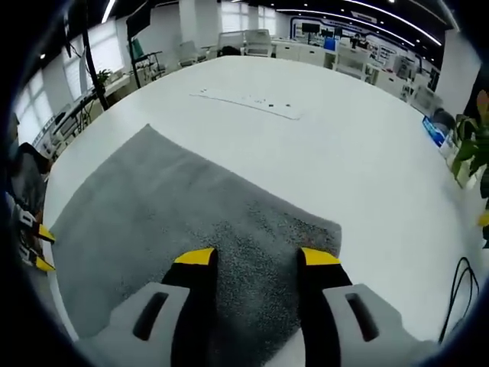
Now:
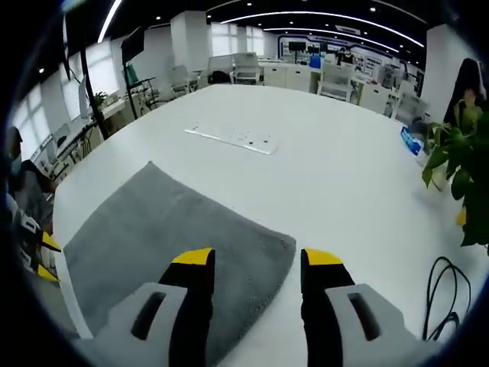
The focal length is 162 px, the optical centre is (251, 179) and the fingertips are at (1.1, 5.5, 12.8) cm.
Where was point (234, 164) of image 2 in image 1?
[252, 126]
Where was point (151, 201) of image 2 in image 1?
[144, 169]
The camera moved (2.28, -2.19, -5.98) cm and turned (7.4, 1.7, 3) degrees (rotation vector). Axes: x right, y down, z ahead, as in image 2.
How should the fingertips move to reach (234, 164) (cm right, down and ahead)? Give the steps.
Same point in image 1: (252, 126)
Lens distortion: small
With the camera's turn undone = (252, 126) rotated by (-7.4, -1.7, -3) degrees = (245, 148)
Shift in y = 148 − 164 = -16 px
Pixels from centre = 148 − 179 = -31 px
Depth = (focal length × move down − pixels from centre × move ahead) ÷ shift = (162 × (-2.19) − (-31) × (-5.98)) ÷ (-16) = (-354.78 − 185.38) ÷ (-16) = -540.16 ÷ (-16) = 33.8 cm
Right of the camera = (x − centre x) × depth ÷ focal length = (234 − 251) × 33.8 ÷ 162 = -3.5 cm
Down from the camera = (y − centre y) × depth ÷ focal length = (164 − 179) × 33.8 ÷ 162 = -3.1 cm
From the fingertips = (right, down, depth) − fingertips = (-3.5, -3.1, 33.8) − (1.1, 5.5, 12.8) = (-4.6, -8.6, 21.0) cm
Would the fingertips close on that exact spot? no
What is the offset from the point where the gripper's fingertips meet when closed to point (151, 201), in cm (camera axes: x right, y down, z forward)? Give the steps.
Same point in image 1: (144, 169)
Lens distortion: too large to triangulate
Depth ≈ 26.4 cm
Right of the camera ≈ -19.1 cm
Down from the camera ≈ 4.2 cm
From the fingertips = (right, down, depth) − fingertips = (-19.1, 4.2, 26.4) − (1.1, 5.5, 12.8) = (-20.2, -1.3, 13.6) cm
Would the fingertips close on that exact spot? no
